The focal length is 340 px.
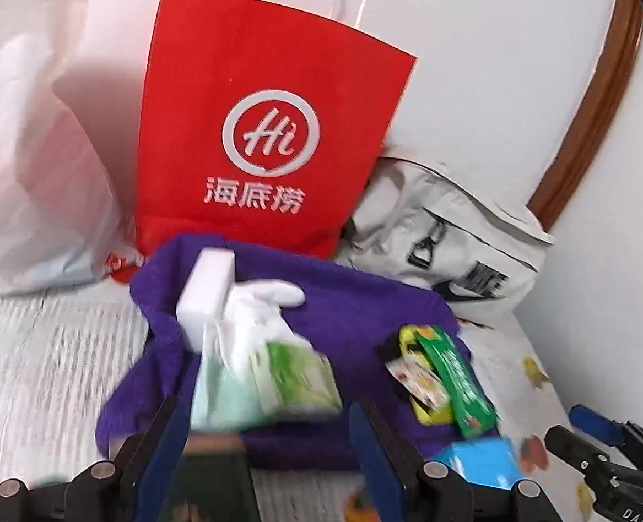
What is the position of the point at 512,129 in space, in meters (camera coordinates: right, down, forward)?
(0.350, -0.249, 0.512)

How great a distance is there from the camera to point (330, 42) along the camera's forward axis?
0.798ft

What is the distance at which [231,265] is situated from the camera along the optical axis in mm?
285

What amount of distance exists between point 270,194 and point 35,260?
22.7 cm

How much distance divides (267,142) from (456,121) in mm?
341

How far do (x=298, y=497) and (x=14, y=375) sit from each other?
0.249 m

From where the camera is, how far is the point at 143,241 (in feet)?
1.049

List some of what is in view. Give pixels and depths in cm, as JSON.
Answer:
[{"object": "loosely stacked green tissue pack", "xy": [294, 379], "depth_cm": 23.8}]

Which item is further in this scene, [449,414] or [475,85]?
[475,85]

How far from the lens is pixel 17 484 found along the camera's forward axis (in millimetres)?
42

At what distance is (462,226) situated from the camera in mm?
386

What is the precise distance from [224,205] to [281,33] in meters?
0.174

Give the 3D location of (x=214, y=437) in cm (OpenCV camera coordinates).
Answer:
(-5.8, 9.8, 16.3)

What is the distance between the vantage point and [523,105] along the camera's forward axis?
0.483 meters

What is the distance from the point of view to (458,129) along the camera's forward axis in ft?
1.594

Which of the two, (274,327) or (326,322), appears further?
(326,322)

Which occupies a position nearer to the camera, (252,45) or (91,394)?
(91,394)

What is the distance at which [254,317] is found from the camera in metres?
0.256
